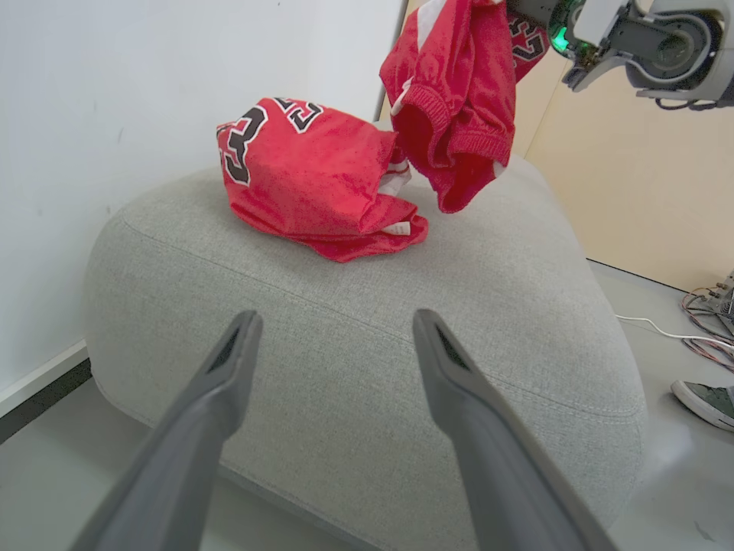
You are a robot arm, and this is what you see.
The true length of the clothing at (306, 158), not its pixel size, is 21 centimeters.
